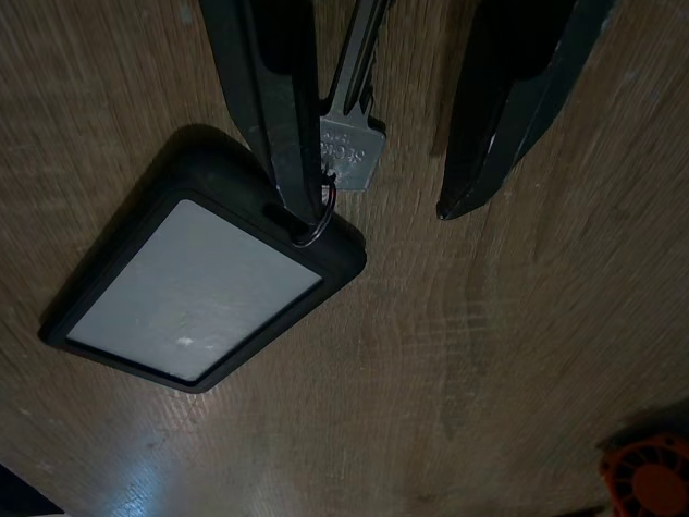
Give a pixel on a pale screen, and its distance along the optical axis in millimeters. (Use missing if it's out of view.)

(197, 284), 140 mm

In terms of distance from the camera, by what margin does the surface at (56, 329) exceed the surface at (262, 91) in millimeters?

81 mm.

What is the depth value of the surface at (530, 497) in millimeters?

337 mm.

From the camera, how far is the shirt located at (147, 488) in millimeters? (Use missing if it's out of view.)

missing

